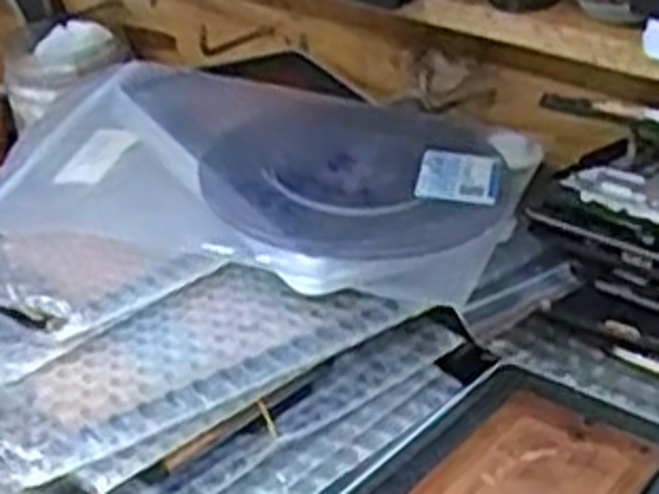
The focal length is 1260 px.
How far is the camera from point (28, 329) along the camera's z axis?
447 millimetres

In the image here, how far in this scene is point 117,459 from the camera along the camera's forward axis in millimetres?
408

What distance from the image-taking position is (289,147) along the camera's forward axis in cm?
50.2

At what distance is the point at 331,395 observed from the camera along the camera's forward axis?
1.533 ft

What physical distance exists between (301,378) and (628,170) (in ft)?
0.496

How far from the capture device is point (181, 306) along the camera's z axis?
1.530 feet

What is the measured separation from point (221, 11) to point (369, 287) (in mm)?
265

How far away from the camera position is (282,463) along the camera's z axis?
0.451 metres

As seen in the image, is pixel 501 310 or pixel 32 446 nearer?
pixel 32 446

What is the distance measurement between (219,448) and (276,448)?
0.078 feet

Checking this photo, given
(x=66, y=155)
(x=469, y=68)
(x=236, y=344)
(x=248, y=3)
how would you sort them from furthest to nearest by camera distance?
(x=248, y=3)
(x=469, y=68)
(x=66, y=155)
(x=236, y=344)

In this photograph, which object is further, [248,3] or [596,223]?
[248,3]

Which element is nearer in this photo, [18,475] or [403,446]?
[18,475]

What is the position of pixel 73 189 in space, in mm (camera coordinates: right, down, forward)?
(-99, -22, 499)

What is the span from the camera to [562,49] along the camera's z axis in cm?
46.9

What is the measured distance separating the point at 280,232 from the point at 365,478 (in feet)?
0.311

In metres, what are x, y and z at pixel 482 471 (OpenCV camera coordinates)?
(0.055, 0.082, 0.455)

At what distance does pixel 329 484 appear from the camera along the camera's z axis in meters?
0.459

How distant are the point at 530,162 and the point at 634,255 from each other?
0.073 metres

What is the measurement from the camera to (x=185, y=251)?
18.72 inches

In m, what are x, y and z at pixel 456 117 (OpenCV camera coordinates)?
(0.055, -0.056, 0.546)

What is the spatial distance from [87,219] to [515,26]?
0.584ft

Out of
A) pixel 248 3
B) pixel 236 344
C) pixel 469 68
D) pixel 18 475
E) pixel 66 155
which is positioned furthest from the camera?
pixel 248 3
